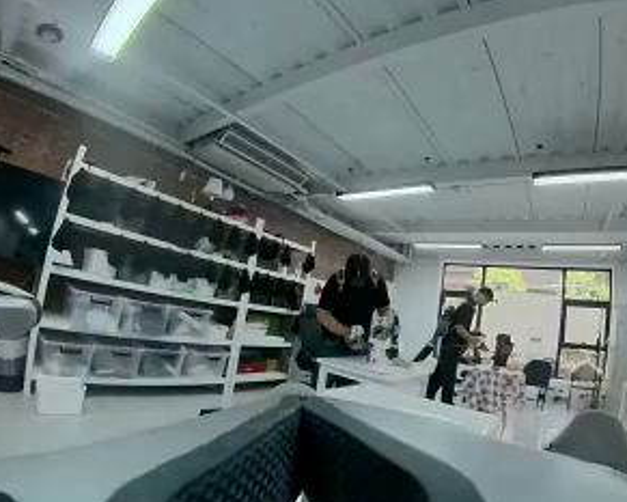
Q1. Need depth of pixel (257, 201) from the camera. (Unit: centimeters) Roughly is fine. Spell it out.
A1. Four hundred sixty-eight centimetres

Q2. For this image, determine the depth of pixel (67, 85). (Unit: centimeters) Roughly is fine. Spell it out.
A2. Two hundred sixty-eight centimetres

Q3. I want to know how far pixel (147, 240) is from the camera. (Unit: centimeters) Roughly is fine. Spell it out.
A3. Two hundred eighty-seven centimetres

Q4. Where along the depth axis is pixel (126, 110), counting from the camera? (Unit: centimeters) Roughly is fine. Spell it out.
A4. Three hundred twenty-four centimetres

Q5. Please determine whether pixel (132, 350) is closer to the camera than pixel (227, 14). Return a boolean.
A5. False

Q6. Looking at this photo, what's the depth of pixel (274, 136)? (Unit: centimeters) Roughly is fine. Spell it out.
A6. Three hundred sixty-nine centimetres

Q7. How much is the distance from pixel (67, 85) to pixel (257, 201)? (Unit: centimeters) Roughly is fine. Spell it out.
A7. Two hundred eighty-four centimetres

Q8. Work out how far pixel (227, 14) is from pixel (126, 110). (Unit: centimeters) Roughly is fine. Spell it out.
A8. Two hundred centimetres

